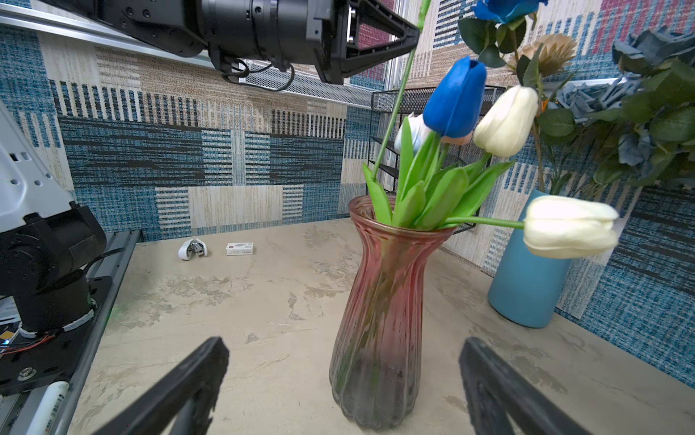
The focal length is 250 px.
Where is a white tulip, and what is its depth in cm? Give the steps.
Pixel: (503, 129)
Endpoints: (490, 108), (529, 131)
Span in pixels = sqrt((529 - 490)**2 + (131 - 108)**2) = 45 px
Real span ~ 3.0 cm
Depth = focal length * real span / span in pixels = 250 * 3.0 / 45 = 16.7 cm
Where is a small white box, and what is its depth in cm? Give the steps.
Pixel: (235, 248)
Endpoints: (226, 249), (252, 248)
Span in pixels = sqrt((252 - 226)**2 + (249 - 248)**2) = 26 px
Real span ~ 5.8 cm
Depth = focal length * real span / span in pixels = 250 * 5.8 / 26 = 55.8 cm
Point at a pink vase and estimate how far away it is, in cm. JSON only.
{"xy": [375, 361], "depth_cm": 24.0}
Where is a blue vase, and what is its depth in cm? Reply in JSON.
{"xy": [525, 292], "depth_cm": 41.2}
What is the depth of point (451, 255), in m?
0.664
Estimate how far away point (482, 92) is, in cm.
15.2
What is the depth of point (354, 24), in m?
0.229
